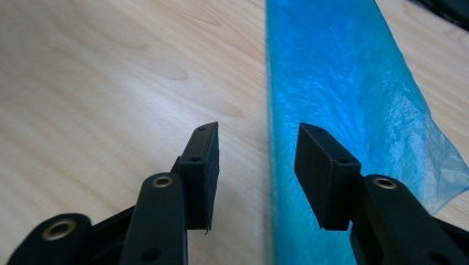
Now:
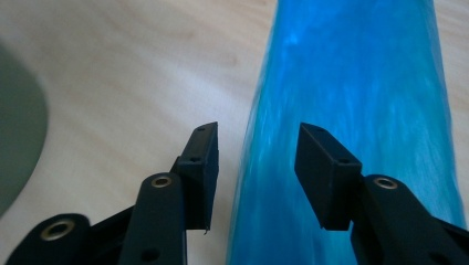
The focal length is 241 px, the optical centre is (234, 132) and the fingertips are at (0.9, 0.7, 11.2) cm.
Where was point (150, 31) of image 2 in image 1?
[104, 40]
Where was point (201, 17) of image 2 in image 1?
[157, 30]
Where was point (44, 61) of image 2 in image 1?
out of view
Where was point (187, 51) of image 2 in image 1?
[141, 63]
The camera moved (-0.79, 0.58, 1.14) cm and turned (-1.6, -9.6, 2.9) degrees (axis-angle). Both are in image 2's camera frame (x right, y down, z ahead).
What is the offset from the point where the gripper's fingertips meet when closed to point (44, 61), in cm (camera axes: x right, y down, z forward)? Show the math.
In image 1: out of view, so can't triangulate
Estimated depth ≈ 17.6 cm
Right of the camera = (x − centre x) × depth / focal length = (44 − 234) × 17.6 / 241 = -13.9 cm
Down from the camera = (y − centre y) × depth / focal length = (61 − 132) × 17.6 / 241 = -5.2 cm
Offset = (right, down, depth) − fingertips = (-13.9, -5.2, 17.6) − (0.9, 0.7, 11.2) = (-14.8, -5.9, 6.4) cm
Between the fingers? no
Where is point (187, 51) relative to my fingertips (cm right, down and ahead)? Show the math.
In image 1: (141, 63)
Lens distortion: small
Without the rotation = (141, 63) rotated by (1.6, 9.6, -2.9) degrees = (181, 63)
Parallax in y = 63 − 51 = 12 px
Pixels from centre = 63 − 132 = -69 px
Depth = (focal length × move down − pixels from centre × move ahead) / parallax = (241 × 0.58 − (-69) × 1.14) / 12 = (139.78 − (-78.66)) / 12 = 218.44 / 12 = 18.2 cm
Right of the camera = (x − centre x) × depth / focal length = (187 − 234) × 18.2 / 241 = -3.5 cm
Down from the camera = (y − centre y) × depth / focal length = (51 − 132) × 18.2 / 241 = -6.1 cm
Offset = (right, down, depth) − fingertips = (-3.5, -6.1, 18.2) − (0.9, 0.7, 11.2) = (-4.4, -6.8, 7.0) cm
Between the fingers? no
